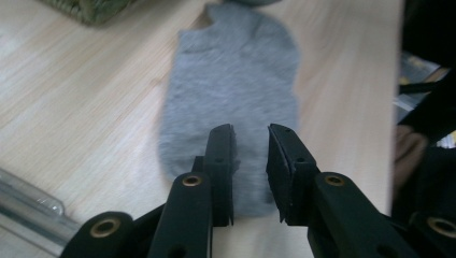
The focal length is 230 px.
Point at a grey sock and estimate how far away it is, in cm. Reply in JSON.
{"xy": [237, 61], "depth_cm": 14.7}
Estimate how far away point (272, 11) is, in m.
0.192
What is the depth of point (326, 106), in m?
0.156
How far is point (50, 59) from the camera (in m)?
0.124
